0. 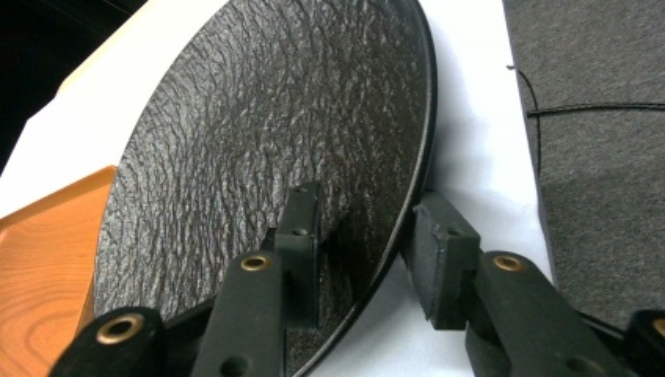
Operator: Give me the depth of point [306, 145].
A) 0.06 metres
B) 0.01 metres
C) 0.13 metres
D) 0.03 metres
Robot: C
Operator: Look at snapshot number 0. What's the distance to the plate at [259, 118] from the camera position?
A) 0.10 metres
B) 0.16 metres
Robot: B
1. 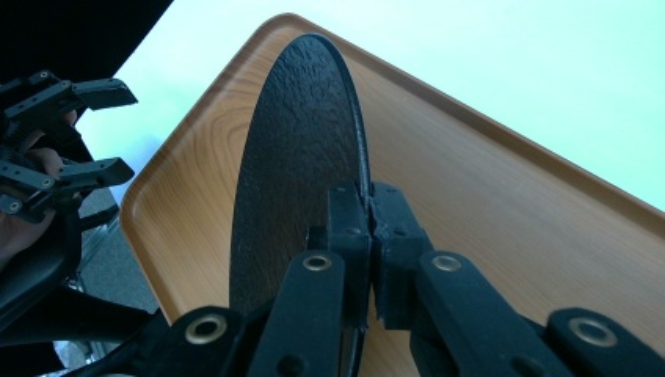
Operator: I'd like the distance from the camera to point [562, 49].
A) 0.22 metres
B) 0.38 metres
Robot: A
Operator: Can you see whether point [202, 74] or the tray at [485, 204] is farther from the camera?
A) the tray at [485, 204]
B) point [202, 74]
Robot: B
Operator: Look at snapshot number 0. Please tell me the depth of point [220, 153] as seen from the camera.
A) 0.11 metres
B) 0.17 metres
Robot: B
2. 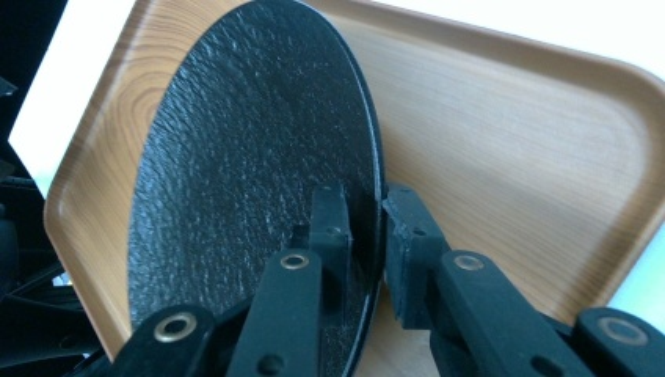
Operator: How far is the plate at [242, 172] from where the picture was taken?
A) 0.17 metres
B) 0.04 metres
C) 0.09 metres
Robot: A
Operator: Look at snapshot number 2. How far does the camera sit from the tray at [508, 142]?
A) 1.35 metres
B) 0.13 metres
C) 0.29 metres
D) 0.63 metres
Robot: B
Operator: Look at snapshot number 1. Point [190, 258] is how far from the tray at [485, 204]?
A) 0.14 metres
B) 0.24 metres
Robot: B
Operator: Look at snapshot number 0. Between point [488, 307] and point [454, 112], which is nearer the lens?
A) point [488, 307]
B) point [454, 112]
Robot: A
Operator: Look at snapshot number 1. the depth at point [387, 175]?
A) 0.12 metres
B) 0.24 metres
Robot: B
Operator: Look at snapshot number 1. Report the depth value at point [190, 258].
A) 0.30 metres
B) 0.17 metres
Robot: A
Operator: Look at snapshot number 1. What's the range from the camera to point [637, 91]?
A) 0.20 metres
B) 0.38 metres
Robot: A
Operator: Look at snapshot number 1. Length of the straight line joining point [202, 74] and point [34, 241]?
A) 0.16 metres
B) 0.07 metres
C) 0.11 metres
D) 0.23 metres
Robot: D
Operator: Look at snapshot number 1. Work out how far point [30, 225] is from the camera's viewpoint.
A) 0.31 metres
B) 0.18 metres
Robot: A
